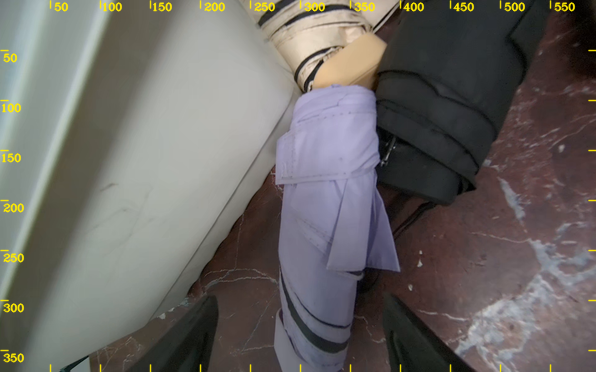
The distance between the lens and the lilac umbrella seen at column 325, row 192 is 10.2 centimetres.
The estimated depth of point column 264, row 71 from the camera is 10.5 centimetres.
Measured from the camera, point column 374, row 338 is 13.9 centimetres away.
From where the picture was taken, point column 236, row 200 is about 16.6 centimetres away.
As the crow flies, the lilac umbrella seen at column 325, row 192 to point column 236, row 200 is 9.0 centimetres.
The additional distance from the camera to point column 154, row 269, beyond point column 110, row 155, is 6.2 centimetres.
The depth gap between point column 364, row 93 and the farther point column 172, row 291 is 8.4 centimetres.
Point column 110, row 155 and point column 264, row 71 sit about 7.3 centimetres from each other.
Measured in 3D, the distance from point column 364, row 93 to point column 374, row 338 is 14.4 centimetres.
